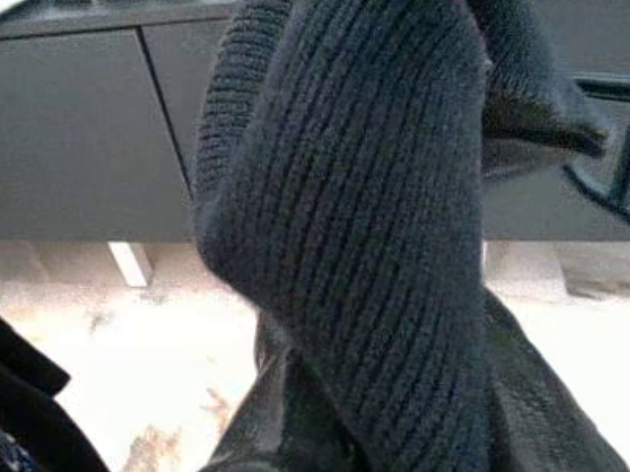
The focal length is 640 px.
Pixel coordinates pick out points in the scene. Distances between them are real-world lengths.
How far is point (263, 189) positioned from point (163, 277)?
1259mm

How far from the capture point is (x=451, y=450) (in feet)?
0.18

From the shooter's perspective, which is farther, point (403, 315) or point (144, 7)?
point (144, 7)

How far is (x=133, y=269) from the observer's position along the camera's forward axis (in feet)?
3.83

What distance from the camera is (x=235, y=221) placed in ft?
0.20

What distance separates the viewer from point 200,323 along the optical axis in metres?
1.17

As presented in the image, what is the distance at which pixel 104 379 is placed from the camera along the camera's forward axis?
1.09 meters

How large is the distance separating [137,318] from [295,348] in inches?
47.16

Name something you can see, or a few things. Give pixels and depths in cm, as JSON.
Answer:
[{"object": "dark knit garment", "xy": [377, 219], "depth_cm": 5.7}]

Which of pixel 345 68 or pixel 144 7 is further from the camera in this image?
pixel 144 7

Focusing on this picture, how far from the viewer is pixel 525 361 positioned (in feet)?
0.22

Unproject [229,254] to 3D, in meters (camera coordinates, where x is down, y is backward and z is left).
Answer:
(0.002, -0.063, 0.009)

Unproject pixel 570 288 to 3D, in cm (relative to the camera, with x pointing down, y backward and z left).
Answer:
(9.3, -113.0, -45.0)

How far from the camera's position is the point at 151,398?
1.05 meters

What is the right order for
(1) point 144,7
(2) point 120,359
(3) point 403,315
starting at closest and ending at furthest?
(3) point 403,315
(1) point 144,7
(2) point 120,359

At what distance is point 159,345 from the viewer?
3.746 feet

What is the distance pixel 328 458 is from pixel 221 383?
1045mm
